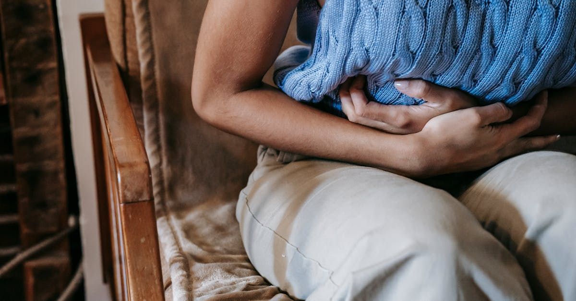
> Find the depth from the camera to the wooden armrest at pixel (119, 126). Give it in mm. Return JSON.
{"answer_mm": 1048}
